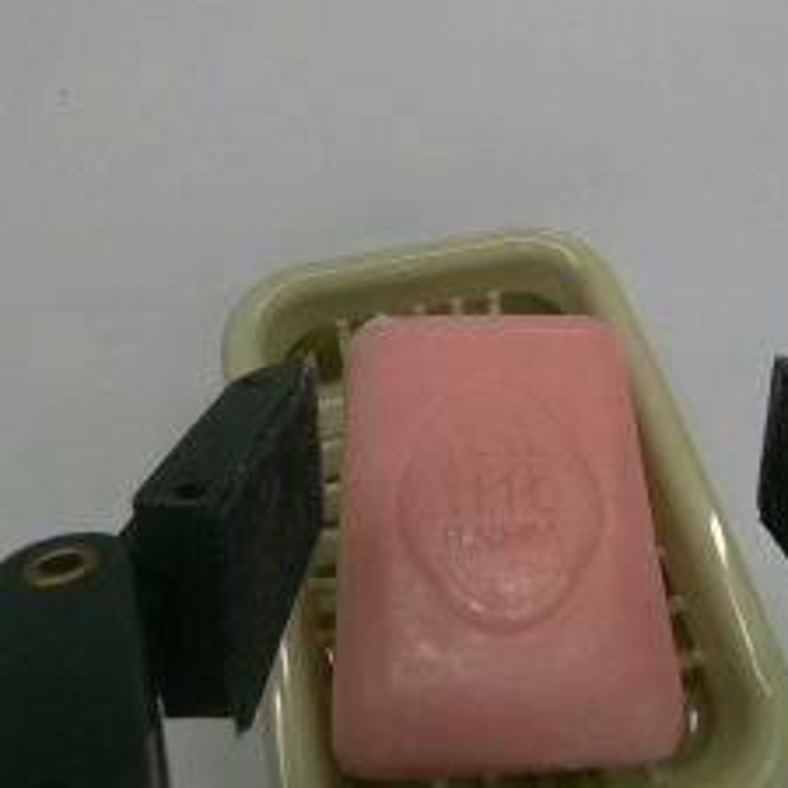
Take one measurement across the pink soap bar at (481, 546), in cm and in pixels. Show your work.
Real size: about 4.6 cm
Endpoints: (341, 546), (653, 546)
Size in pixels = 653 - 341 = 312 px
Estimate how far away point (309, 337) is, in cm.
16.5
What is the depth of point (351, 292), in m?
0.163
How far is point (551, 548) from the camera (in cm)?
10.8
